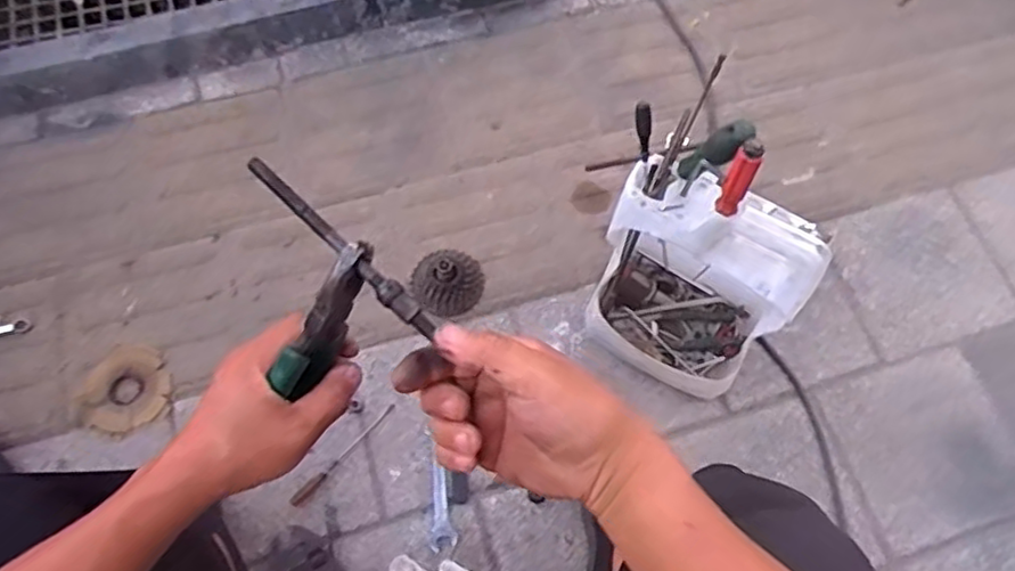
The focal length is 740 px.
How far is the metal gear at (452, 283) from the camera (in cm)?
109.8
